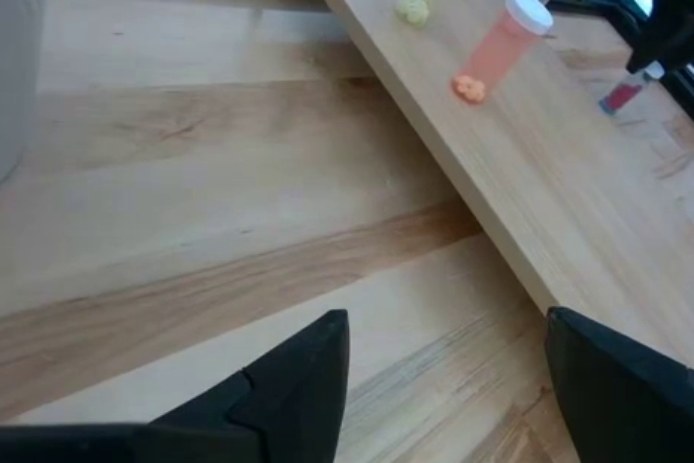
* **the pink bottle @ <526, 20> lateral displacement from the jaws (centimetres; use signs: + is left):** -5.3
* **remaining fingertip advance to the pink bottle @ <526, 20> (centimetres):** 17.8
* **the pink bottle @ <526, 20> vertical displacement from TCP boresight, wrist camera (centimetres; count down as positive):** -8.1
